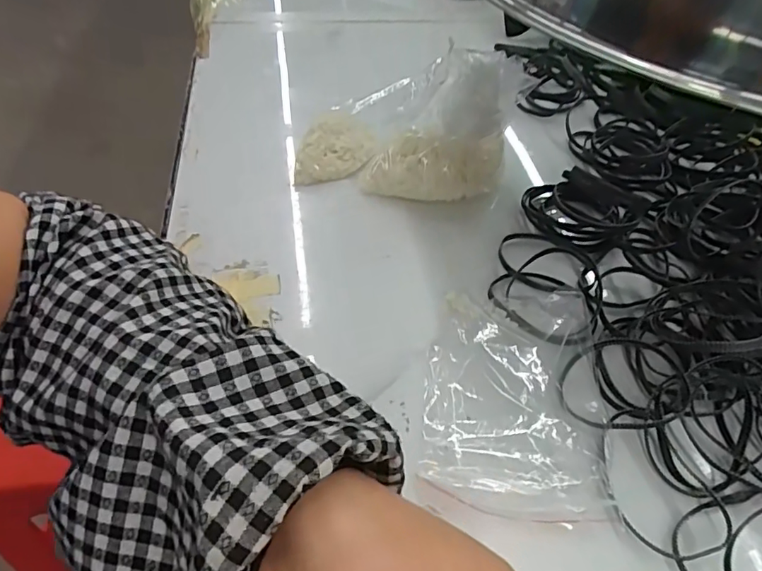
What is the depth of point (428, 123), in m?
0.330
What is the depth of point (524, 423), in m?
0.254
